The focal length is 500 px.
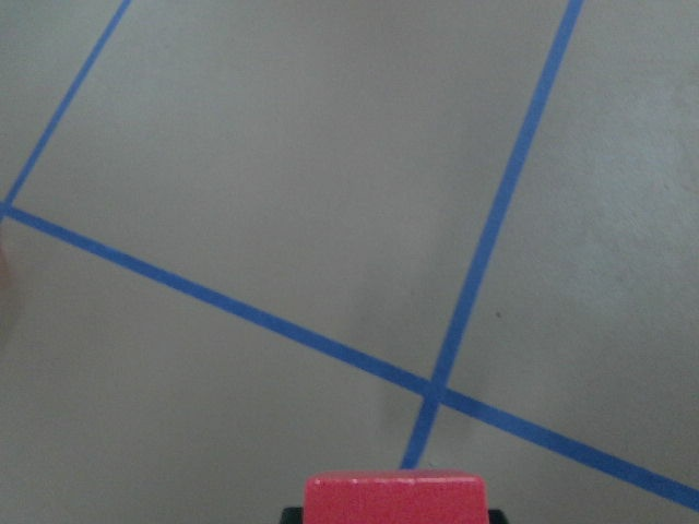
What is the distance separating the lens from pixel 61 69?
0.48 meters

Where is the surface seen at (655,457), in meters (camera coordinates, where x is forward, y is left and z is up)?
(0.269, -0.164, -0.106)

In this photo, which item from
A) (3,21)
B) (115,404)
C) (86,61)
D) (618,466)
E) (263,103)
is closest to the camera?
(618,466)

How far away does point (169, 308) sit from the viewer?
36.7cm

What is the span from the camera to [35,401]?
36.9cm

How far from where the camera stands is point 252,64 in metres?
0.43

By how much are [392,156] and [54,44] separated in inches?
14.74

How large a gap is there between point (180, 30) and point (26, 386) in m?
0.33

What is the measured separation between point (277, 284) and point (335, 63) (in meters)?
0.19

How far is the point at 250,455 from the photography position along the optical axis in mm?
319

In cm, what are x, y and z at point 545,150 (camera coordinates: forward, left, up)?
(34.0, -13.2, 7.4)

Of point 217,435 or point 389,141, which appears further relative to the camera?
point 389,141

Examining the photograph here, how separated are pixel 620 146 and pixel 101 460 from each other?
1.328 feet

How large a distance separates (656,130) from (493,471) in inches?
9.41

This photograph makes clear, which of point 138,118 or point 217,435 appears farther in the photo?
point 138,118

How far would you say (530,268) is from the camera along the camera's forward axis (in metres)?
0.32

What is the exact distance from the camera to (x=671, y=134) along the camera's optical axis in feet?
1.06

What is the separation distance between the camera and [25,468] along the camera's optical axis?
1.159 ft

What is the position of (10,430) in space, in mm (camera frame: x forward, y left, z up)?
(366, 248, -125)

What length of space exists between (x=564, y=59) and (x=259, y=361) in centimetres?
30.1

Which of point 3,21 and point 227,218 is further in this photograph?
point 3,21

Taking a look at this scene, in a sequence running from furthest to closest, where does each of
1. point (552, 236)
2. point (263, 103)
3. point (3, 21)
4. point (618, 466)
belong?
1. point (3, 21)
2. point (263, 103)
3. point (552, 236)
4. point (618, 466)

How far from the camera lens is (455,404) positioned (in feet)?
0.99
